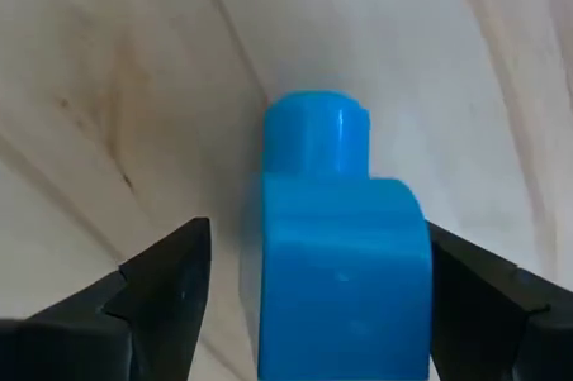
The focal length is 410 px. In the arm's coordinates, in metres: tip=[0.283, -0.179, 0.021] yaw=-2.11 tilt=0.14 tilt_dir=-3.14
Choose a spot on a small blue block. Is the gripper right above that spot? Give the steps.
Small blue block: at (340, 241)
Spot straight below the gripper: (303, 237)
Error right in the picture ~ 0.001 m
Error up in the picture ~ 0.020 m
Picture right, in the arm's axes = (cos(yaw), sin(yaw)) = (cos(-2.11), sin(-2.11)) = (-0.513, -0.858)
Picture up, in the arm's axes = (-sin(yaw), cos(yaw)) = (0.858, -0.513)
Move = error right * picture right + error up * picture up = 0.001 * (-0.513, -0.858) + 0.020 * (0.858, -0.513) = (0.017, -0.011) m
Goal = tip + move = (0.283, -0.179) + (0.017, -0.011) = (0.300, -0.190) m
Distance to move = sqrt(0.017**2 + (-0.011)**2) = 0.02025 m
Lined up (within 0.02 m)? 0.02025 >= 0.02, so no
